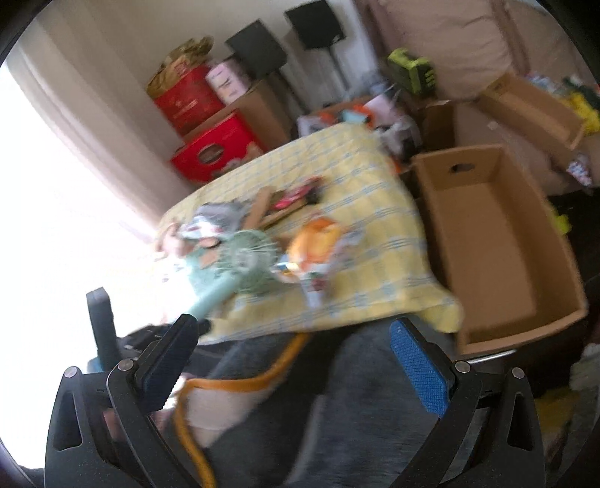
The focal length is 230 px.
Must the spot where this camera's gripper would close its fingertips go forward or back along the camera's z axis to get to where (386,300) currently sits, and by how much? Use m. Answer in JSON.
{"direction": "forward", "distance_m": 0.084}

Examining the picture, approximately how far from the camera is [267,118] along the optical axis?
0.76 metres

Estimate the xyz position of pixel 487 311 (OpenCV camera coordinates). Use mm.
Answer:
(332, 108, 283)

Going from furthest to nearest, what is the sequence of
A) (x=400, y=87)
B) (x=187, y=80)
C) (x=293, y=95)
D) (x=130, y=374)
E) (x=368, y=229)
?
(x=293, y=95), (x=187, y=80), (x=400, y=87), (x=368, y=229), (x=130, y=374)

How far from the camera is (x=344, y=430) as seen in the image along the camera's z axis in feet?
0.53

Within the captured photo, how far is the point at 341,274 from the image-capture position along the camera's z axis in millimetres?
256

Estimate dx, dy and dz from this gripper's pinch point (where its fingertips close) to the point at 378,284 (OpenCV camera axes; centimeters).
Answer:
(8.6, 0.0, 9.7)

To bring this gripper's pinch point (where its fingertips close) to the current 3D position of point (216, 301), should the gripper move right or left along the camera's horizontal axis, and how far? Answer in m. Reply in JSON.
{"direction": "left", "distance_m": 0.096}

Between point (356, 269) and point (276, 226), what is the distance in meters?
0.15

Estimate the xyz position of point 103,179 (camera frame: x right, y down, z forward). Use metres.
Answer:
(-0.541, -0.196, 0.460)

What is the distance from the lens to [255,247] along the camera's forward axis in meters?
0.27

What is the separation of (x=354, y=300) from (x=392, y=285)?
0.140 ft

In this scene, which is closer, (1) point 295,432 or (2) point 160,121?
(1) point 295,432

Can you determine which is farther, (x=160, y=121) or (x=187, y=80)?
(x=160, y=121)

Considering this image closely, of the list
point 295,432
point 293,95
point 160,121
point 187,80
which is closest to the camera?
point 295,432

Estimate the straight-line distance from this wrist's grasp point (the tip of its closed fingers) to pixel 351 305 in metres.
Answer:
0.12

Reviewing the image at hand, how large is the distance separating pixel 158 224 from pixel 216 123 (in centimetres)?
42.7

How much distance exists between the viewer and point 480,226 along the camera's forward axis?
0.37 m

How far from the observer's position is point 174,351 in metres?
0.08

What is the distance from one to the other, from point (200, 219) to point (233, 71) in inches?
27.21

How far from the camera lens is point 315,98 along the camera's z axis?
1.01m

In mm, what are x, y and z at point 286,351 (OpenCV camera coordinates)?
(-9, 109, 226)

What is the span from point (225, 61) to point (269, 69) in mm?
175

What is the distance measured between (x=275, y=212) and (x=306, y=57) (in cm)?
98.8

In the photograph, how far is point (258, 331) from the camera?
261 millimetres

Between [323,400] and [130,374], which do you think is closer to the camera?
[130,374]

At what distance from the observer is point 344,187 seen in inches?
12.88
